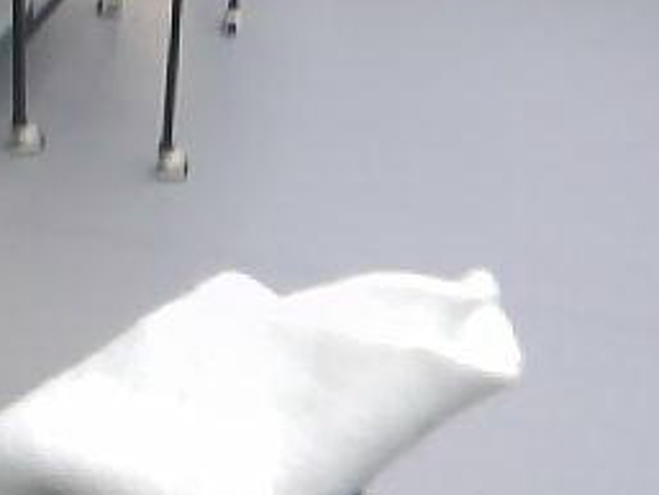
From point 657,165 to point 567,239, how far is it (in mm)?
450

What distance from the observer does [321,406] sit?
4.20 inches

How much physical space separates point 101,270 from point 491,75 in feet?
4.326

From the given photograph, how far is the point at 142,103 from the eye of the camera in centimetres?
303.8

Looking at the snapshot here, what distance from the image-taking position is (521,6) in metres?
3.723

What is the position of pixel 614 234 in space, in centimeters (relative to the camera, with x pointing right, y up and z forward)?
(60.0, 2.9, 274.3)

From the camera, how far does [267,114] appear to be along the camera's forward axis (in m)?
3.044

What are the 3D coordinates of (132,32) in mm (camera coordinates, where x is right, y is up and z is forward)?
(-533, 583, 3378)

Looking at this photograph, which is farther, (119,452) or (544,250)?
(544,250)

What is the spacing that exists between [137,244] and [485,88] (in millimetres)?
1140

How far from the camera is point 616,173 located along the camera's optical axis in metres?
2.965

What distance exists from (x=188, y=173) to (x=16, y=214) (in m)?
0.400

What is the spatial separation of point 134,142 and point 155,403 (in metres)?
2.824

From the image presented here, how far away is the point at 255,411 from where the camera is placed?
0.106 metres

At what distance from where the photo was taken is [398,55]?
3371 mm

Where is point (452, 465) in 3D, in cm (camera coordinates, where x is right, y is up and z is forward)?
(19.7, -35.2, 208.8)

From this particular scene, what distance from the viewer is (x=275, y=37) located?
3396 mm

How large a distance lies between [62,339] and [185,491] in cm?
222.1

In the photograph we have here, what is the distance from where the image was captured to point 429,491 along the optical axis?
202.9cm

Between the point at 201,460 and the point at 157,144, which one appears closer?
the point at 201,460

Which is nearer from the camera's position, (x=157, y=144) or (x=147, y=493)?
(x=147, y=493)
